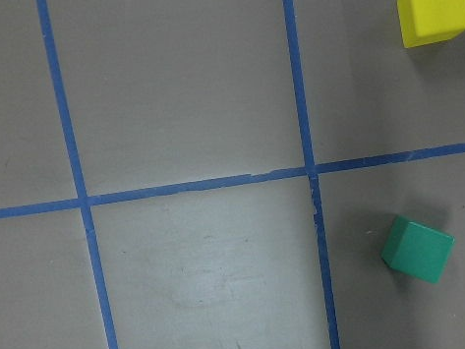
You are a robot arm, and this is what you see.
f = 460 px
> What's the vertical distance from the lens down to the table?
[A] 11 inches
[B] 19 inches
B
